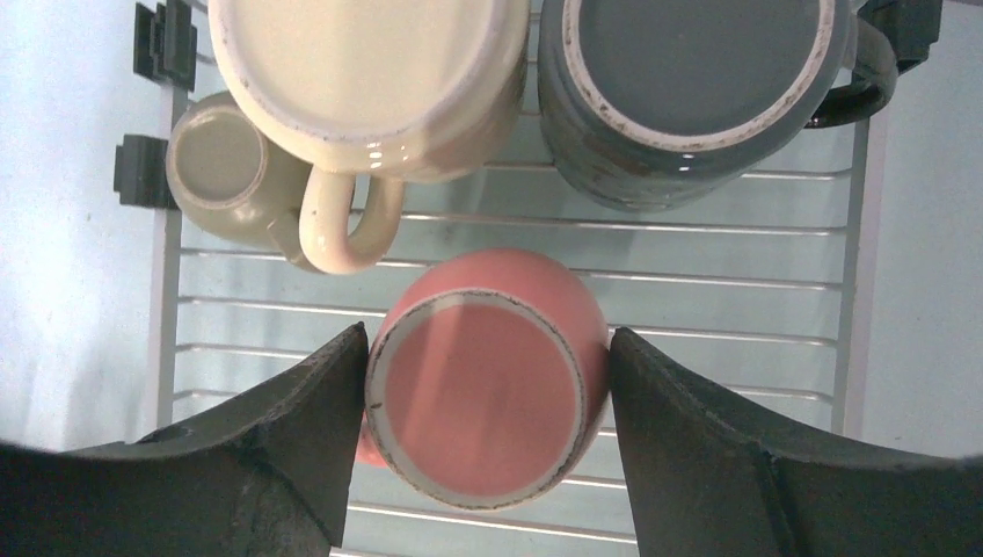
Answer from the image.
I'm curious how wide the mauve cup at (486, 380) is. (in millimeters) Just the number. 63
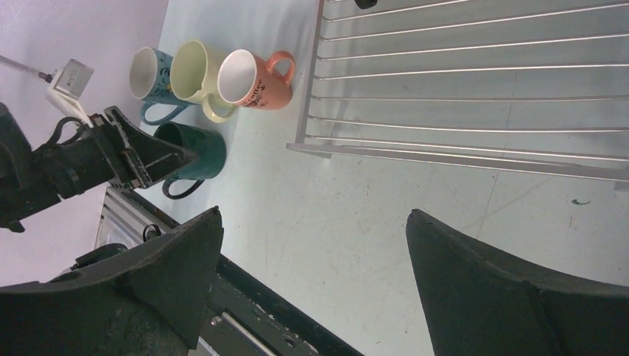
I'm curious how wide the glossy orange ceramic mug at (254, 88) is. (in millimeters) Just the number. 64
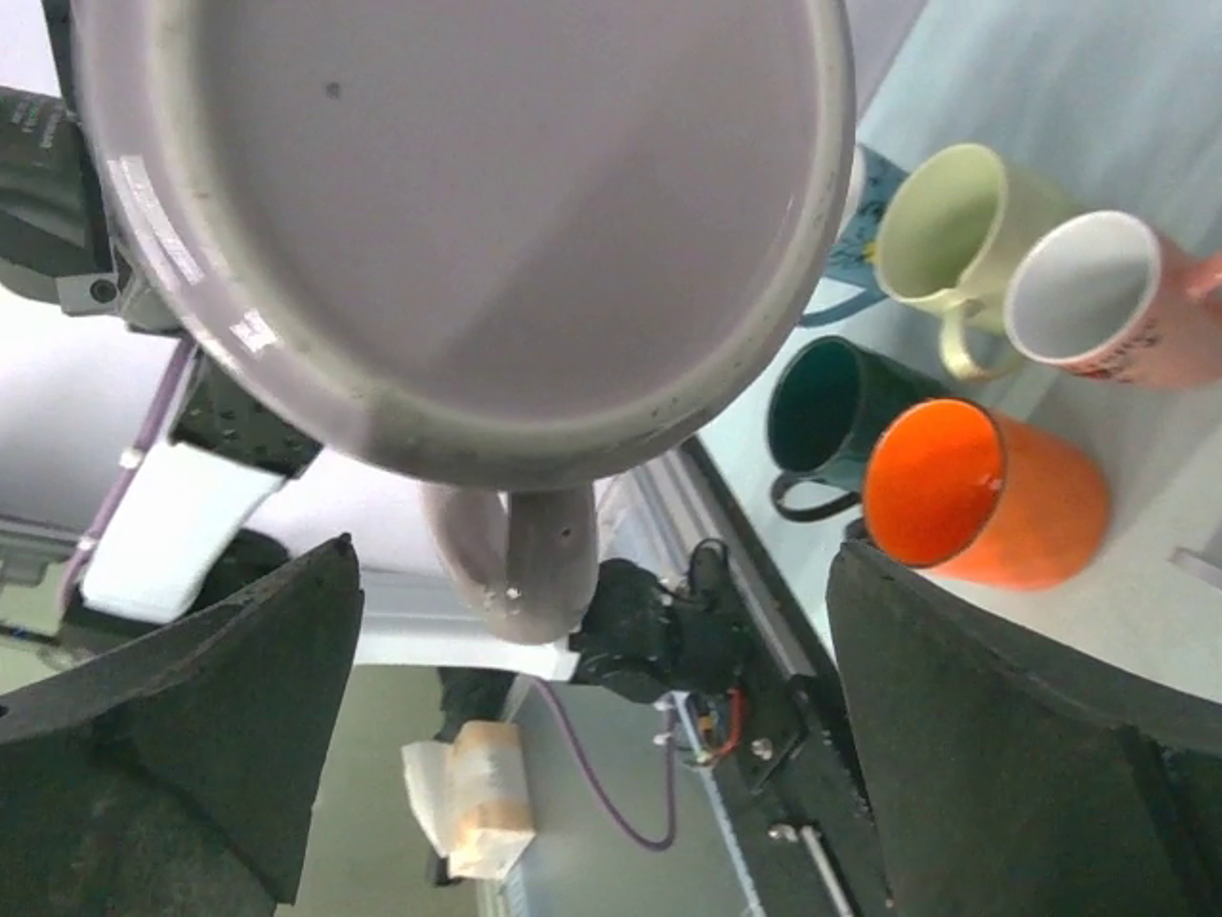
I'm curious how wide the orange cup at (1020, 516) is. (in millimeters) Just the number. 77
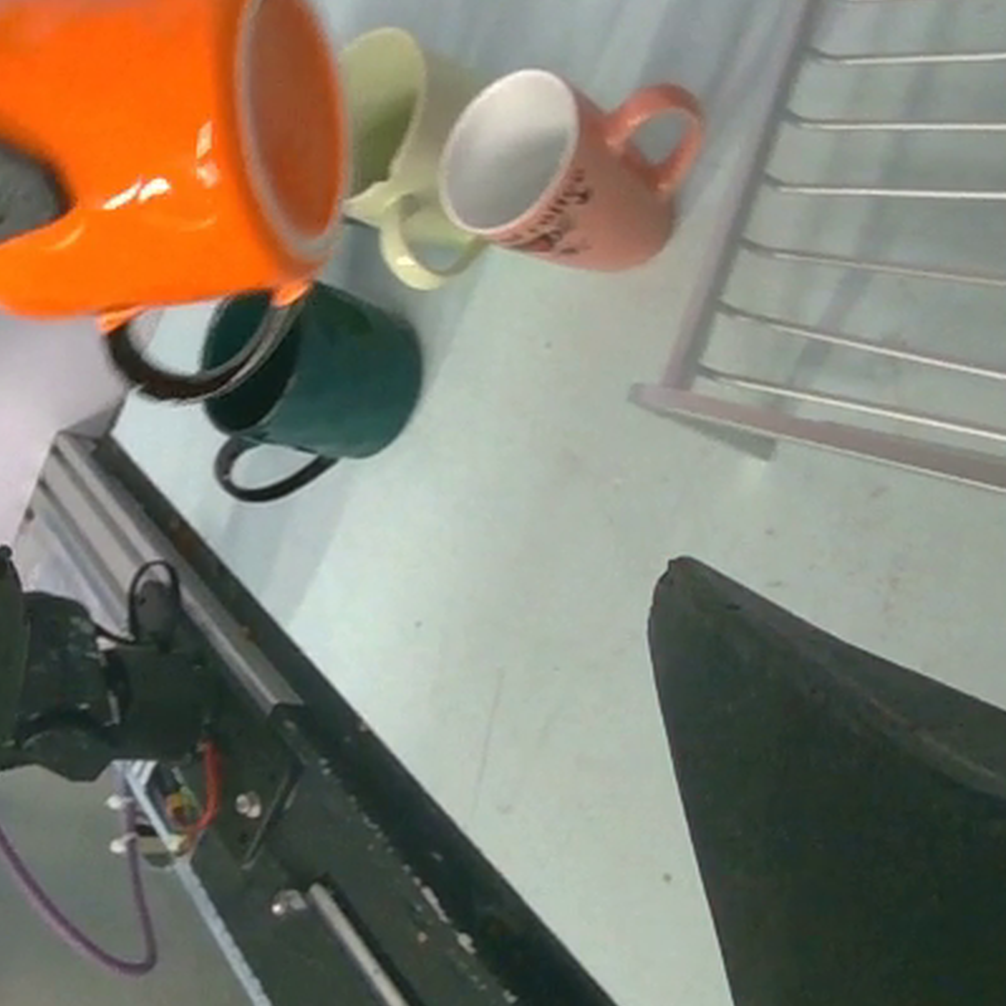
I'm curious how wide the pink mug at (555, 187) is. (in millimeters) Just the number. 68
